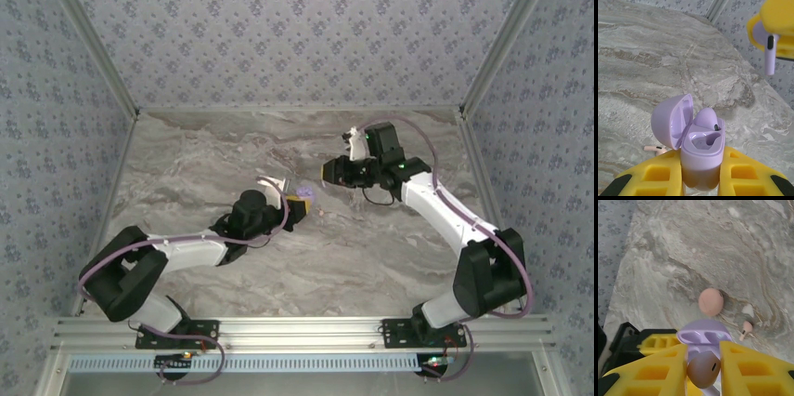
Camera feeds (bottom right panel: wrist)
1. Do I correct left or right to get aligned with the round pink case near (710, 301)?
Right.
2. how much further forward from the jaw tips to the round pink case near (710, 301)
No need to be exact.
Approximately 21cm.
